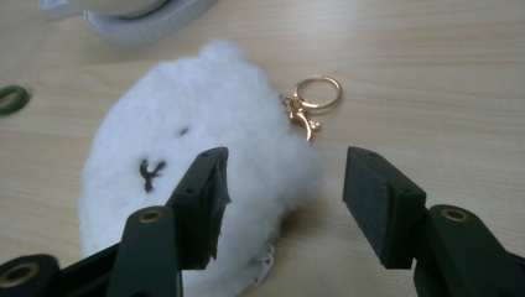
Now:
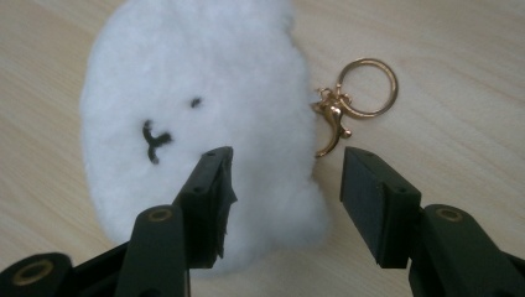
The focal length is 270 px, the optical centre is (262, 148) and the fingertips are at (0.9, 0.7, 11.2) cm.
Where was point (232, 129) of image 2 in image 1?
[218, 137]
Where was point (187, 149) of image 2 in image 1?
[180, 167]
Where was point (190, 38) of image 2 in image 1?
[174, 88]
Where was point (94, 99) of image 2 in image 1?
[96, 156]
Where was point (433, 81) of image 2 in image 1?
[368, 74]
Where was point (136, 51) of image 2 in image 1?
[134, 112]
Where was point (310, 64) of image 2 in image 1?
[270, 79]
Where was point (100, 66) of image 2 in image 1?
[104, 133]
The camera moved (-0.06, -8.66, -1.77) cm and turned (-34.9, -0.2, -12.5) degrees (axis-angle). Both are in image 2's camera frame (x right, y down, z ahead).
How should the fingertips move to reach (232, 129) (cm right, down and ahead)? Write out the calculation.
In image 1: (218, 137)
Lens distortion: small
With the camera's turn undone = (218, 137) rotated by (34.9, 0.2, 12.5) degrees = (233, -69)
Disparity in y = -69 - 129 = -198 px
Pixels from centre = -69 - 148 = -217 px
Depth = (focal length * move down - pixels from centre * move ahead) / disparity = (270 * (-8.66) - (-217) * (-1.77)) / (-198) = (-2338.2 - 384.09) / (-198) = -2722.29 / (-198) = 13.7 cm
Right of the camera = (x - centre x) * depth / focal length = (232 - 262) * 13.7 / 270 = -1.5 cm
Down from the camera = (y - centre y) * depth / focal length = (129 - 148) * 13.7 / 270 = -1.0 cm
Offset = (right, down, depth) - fingertips = (-1.5, -1.0, 13.7) - (0.9, 0.7, 11.2) = (-2.4, -1.7, 2.5) cm
If I closed now, would that point be between the fingertips? no
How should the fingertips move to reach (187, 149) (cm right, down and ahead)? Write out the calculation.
In image 1: (180, 167)
Lens distortion: small
With the camera's turn undone = (180, 167) rotated by (34.9, 0.2, 12.5) degrees = (184, -36)
Disparity in y = -36 - 149 = -185 px
Pixels from centre = -36 - 148 = -184 px
Depth = (focal length * move down - pixels from centre * move ahead) / disparity = (270 * (-8.66) - (-184) * (-1.77)) / (-185) = (-2338.2 - 325.68) / (-185) = -2663.88 / (-185) = 14.4 cm
Right of the camera = (x - centre x) * depth / focal length = (187 - 262) * 14.4 / 270 = -4.0 cm
Down from the camera = (y - centre y) * depth / focal length = (149 - 148) * 14.4 / 270 = 0.1 cm
Offset = (right, down, depth) - fingertips = (-4.0, 0.1, 14.4) - (0.9, 0.7, 11.2) = (-4.9, -0.6, 3.2) cm
If I closed now, would that point be between the fingertips? no
